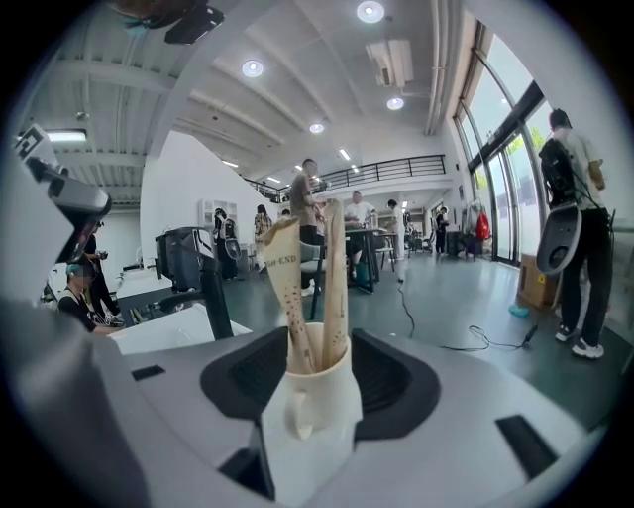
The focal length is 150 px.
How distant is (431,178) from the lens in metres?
4.311

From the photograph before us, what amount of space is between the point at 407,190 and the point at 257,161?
7.864 m

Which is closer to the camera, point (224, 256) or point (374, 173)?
point (224, 256)

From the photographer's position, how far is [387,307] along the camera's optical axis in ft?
4.437

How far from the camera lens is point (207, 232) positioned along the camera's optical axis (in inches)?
86.08

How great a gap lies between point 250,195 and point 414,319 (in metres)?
4.873

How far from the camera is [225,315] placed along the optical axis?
25.3 centimetres

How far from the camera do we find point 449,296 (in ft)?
4.452

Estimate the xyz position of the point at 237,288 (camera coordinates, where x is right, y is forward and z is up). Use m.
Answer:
(-1.423, 2.395, -0.573)

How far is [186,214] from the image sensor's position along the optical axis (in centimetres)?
275.1

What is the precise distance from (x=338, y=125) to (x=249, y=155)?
4.791 metres

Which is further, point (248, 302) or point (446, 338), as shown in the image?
point (248, 302)

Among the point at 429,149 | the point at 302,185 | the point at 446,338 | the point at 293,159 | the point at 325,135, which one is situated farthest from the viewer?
the point at 293,159

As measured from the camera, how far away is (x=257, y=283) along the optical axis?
2.687 meters

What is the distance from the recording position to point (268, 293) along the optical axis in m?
2.150

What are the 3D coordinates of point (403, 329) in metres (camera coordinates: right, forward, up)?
(0.635, 0.964, -0.557)

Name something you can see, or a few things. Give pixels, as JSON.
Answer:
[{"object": "toothbrushes", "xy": [332, 289]}, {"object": "cup", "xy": [318, 407]}]

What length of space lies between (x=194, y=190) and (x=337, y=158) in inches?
250.31
